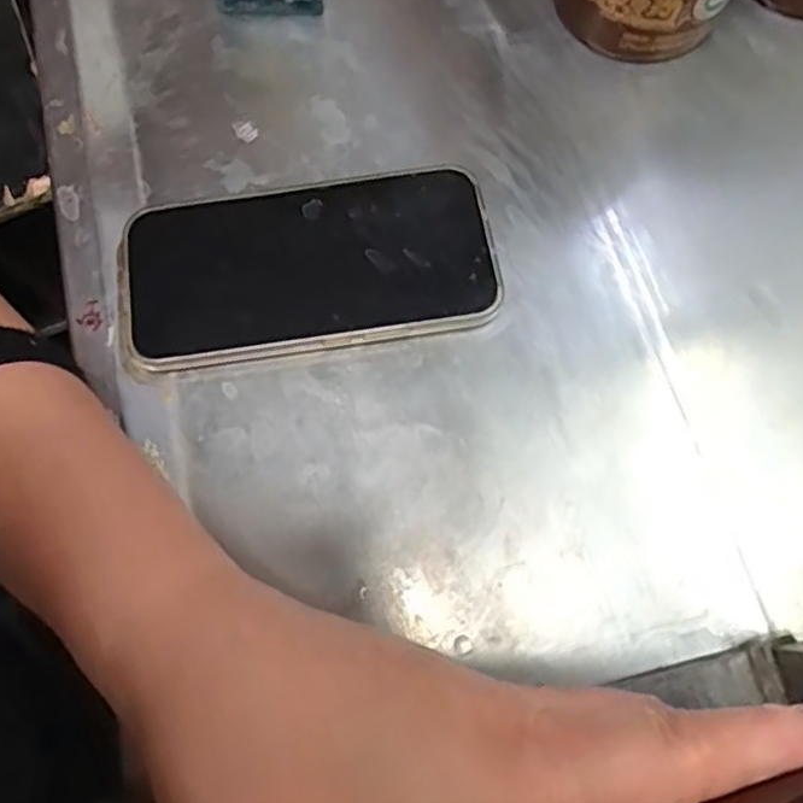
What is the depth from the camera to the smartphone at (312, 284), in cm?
32.6
